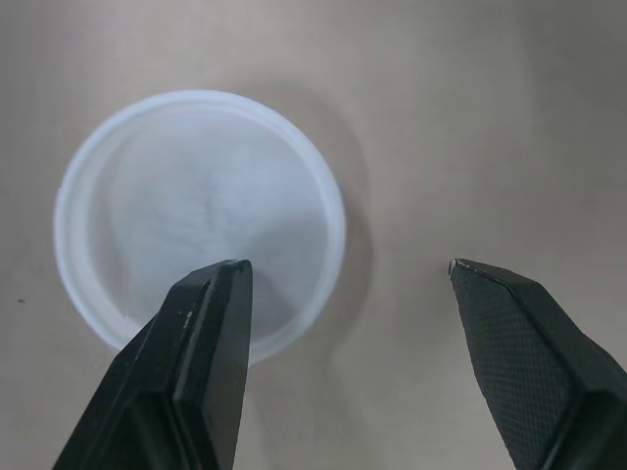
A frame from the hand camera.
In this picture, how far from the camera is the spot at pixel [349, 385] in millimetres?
About 98 mm.
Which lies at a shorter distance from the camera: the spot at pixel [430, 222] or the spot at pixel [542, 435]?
The spot at pixel [542, 435].
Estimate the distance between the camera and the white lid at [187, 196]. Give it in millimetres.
About 98 mm.
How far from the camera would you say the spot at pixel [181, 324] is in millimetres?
About 65 mm.
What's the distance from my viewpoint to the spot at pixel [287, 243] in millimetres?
About 100 mm.
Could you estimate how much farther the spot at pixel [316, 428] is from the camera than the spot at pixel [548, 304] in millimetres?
About 29 mm.
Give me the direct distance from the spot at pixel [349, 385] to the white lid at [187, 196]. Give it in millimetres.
About 64 mm.
